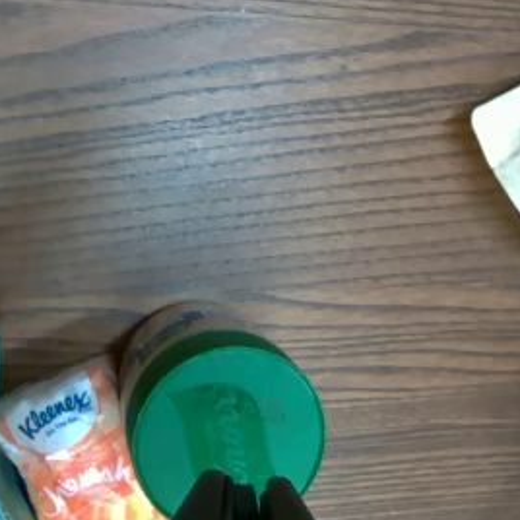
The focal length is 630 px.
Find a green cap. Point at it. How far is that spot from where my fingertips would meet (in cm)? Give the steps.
Where the fingertips would meet: pixel (240, 505), depth: about 9.5 cm
Green cap: pixel (226, 418), depth: about 20.5 cm
Ahead = object depth - fingertip depth = 20.5 - 9.5 = 11.0 cm
Right of the fingertips: about -0.6 cm
Down from the fingertips: about 1.0 cm
Total distance = sqrt(ahead^2 + right^2 + down^2) = sqrt(11.0^2 + (-0.6)^2 + 1.0^2) = 11.1 cm
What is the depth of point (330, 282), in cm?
29.7
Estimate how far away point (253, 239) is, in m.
0.285
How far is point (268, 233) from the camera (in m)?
0.287
